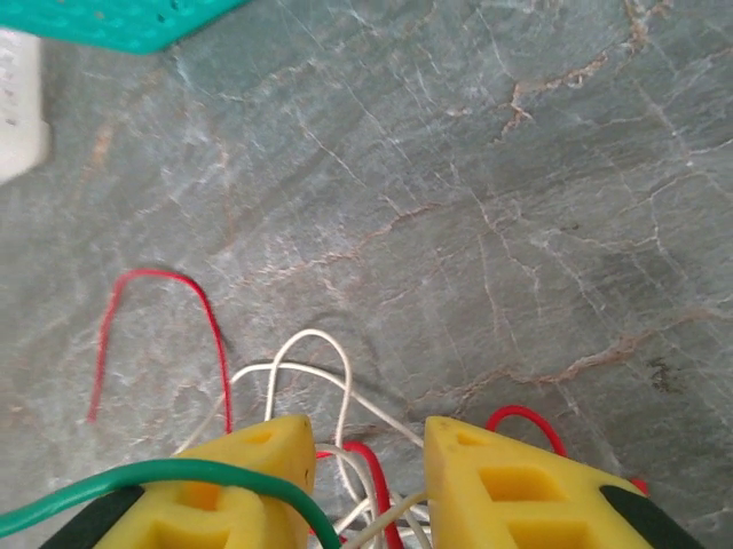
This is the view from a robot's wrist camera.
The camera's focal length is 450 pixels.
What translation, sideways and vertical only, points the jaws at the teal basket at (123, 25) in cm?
9.0 cm to the left, 8.2 cm up
